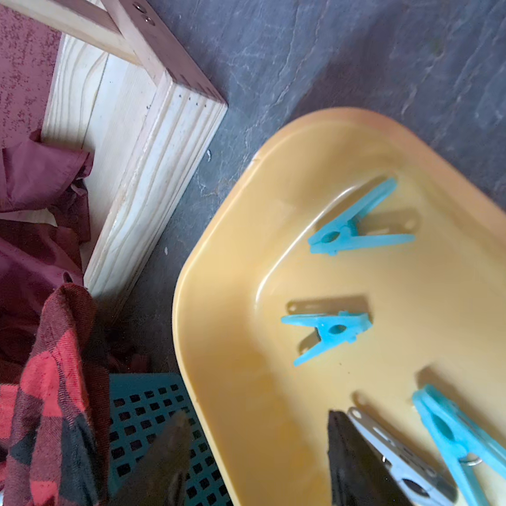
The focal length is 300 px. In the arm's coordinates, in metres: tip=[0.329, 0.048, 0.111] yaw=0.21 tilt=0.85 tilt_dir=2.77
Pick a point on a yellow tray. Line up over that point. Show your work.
Yellow tray: at (492, 326)
Spot straight below the gripper: (376, 355)
Gap right in the picture ≈ 0.049 m
Gap up in the picture ≈ 0.023 m
Picture right, in the arm's axes = (cos(yaw), sin(yaw)) = (cos(0.21), sin(0.21)) = (0.978, 0.208)
Picture up, in the arm's axes = (-sin(yaw), cos(yaw)) = (-0.208, 0.978)
Move = gap right × picture right + gap up × picture up = 0.049 × (0.978, 0.208) + 0.023 × (-0.208, 0.978) = (0.043, 0.033) m
Goal = tip + move = (0.329, 0.048) + (0.043, 0.033) = (0.372, 0.081) m
Length of the move = √(0.043² + 0.033²) = 0.054 m
Lined up already (within 0.02 m)? 0.054 ≥ 0.02, so no
